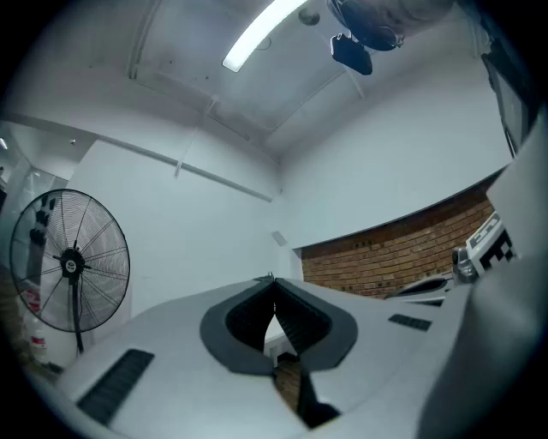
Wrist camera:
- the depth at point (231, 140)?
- It's about 158.5 cm away.
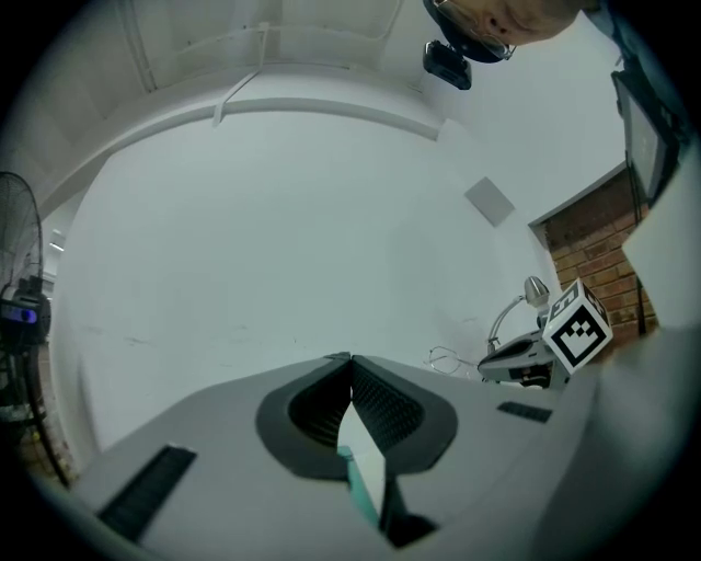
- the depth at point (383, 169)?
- It's about 56.3 cm away.
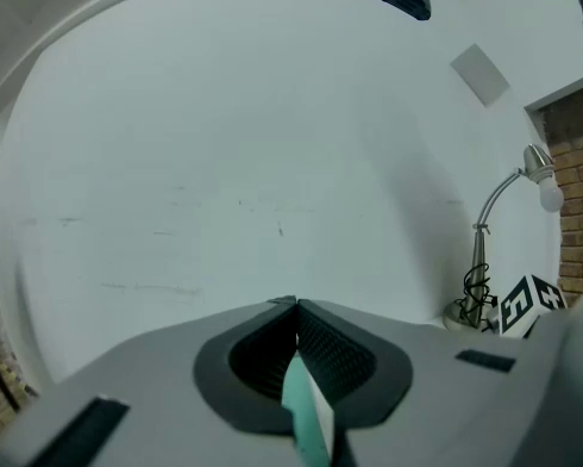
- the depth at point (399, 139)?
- It's about 35.0 cm away.
